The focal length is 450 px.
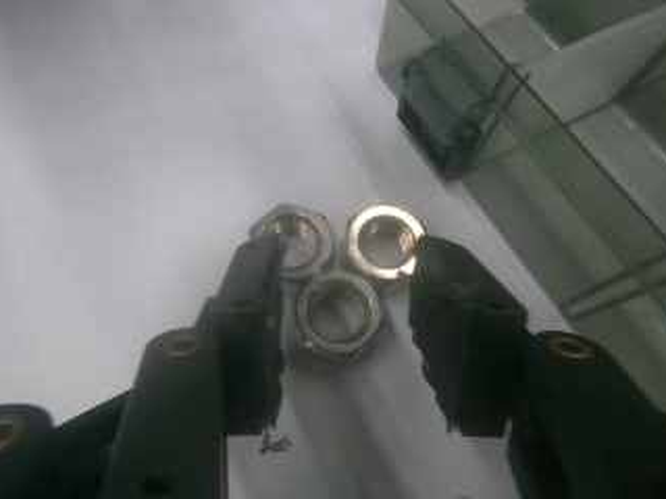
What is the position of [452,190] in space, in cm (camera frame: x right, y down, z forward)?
(3.5, -1.7, 13.6)

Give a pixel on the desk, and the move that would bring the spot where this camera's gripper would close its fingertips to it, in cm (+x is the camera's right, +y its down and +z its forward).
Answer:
(50,156), offset (-8.5, -3.4, 1.6)

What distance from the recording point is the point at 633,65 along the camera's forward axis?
0.433ft

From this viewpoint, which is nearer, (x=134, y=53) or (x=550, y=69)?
(x=550, y=69)

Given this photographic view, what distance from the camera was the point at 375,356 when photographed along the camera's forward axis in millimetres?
115

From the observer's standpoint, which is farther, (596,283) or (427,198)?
(427,198)

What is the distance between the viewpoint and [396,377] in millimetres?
114

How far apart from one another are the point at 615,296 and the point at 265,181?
9.1 centimetres

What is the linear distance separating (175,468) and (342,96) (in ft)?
0.41

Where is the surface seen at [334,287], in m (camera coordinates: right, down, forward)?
(0.000, 0.010, 0.113)

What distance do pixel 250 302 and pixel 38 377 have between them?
71 millimetres

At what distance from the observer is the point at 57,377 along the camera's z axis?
106 mm

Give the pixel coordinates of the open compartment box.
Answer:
(592,156)

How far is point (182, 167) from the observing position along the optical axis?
5.17 inches

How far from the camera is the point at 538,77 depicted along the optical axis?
0.10 m

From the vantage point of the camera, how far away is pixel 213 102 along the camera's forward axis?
0.14 m

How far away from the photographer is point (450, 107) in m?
0.11

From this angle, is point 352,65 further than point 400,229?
Yes

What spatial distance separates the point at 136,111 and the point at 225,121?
0.03m
